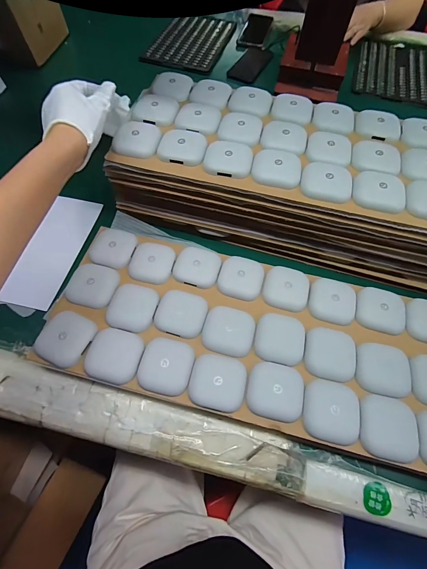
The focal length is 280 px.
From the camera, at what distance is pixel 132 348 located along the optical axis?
35.8cm

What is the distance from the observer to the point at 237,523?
18.72 inches

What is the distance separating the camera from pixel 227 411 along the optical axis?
1.081ft

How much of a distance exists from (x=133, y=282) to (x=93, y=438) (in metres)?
0.205

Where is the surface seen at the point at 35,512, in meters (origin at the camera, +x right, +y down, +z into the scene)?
(-0.393, 0.505, 0.618)

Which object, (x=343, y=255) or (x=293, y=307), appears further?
(x=343, y=255)

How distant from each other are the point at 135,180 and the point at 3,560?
2.600 ft

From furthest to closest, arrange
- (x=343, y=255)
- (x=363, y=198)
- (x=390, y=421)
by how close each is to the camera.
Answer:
(x=343, y=255) > (x=363, y=198) > (x=390, y=421)

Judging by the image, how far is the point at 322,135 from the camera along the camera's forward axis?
0.408 meters

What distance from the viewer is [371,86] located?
0.711m

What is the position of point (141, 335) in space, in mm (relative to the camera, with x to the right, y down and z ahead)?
(-94, 68, 368)

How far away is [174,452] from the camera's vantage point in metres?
0.340

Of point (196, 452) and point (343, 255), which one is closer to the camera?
point (196, 452)

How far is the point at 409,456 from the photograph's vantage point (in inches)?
12.37

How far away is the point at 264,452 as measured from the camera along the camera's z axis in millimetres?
341

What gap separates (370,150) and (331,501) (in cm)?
45.9

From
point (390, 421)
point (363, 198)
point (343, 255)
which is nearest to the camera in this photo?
point (390, 421)

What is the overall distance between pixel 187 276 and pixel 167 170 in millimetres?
152

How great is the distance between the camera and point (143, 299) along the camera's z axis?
0.391m

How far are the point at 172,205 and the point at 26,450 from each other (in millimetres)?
675

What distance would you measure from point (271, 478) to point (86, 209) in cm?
50.0

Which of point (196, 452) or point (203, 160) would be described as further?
point (203, 160)

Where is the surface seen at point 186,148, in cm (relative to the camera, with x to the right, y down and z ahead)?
(-3.8, -19.2, 39.5)
